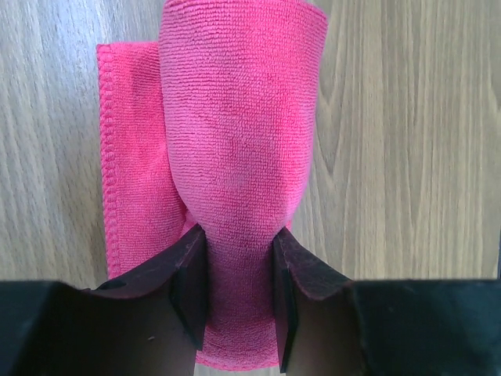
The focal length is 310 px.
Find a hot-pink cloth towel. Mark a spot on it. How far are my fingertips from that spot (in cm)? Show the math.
Where the fingertips would meet: pixel (240, 225), depth ~ 14.9 cm
Hot-pink cloth towel: pixel (220, 101), depth ~ 10.6 cm
Ahead = object depth - fingertip depth = 10.6 - 14.9 = -4.3 cm
Right of the fingertips ~ -0.5 cm
Down from the fingertips ~ -4.8 cm
Total distance = sqrt(ahead**2 + right**2 + down**2) = sqrt((-4.3)**2 + (-0.5)**2 + (-4.8)**2) = 6.5 cm
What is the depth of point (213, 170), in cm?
11.3
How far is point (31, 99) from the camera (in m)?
0.128
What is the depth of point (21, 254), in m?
0.134
